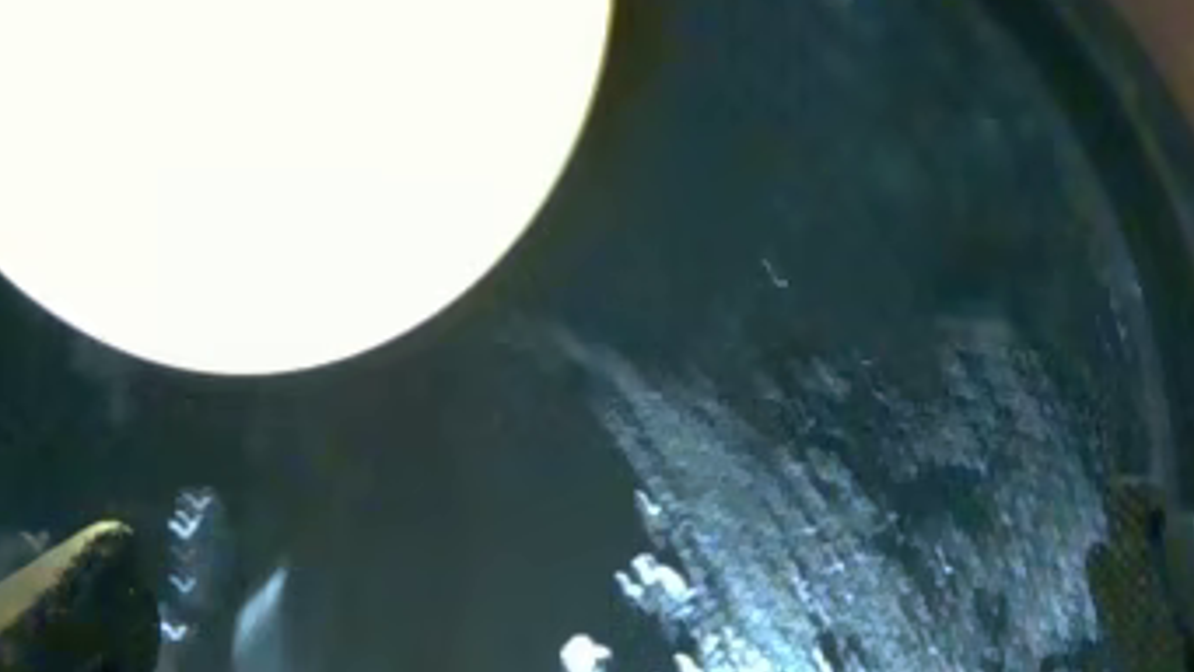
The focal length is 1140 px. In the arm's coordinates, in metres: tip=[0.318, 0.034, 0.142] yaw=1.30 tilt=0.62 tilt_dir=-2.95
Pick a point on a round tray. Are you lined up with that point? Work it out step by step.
Round tray: at (632, 554)
Where the gripper would land if lowered vertically: (815, 434)
Gap right in the image: about -0.041 m
Gap up in the image: about -0.028 m
Image right, in the arm's axes = (cos(yaw), sin(yaw)) = (cos(1.30), sin(1.30)) = (0.267, 0.964)
Image up, in the arm's axes = (-sin(yaw), cos(yaw)) = (-0.964, 0.267)
Move = gap right * image right + gap up * image up = -0.041 * (0.267, 0.964) + (-0.028) * (-0.964, 0.267) = (0.016, -0.047) m
Target = tip + move = (0.318, 0.034) + (0.016, -0.047) = (0.334, -0.013) m
Distance to move = sqrt(0.016^2 + (-0.047)^2) = 0.050 m
Lined up (within 0.02 m)? 0.050 >= 0.02, so no
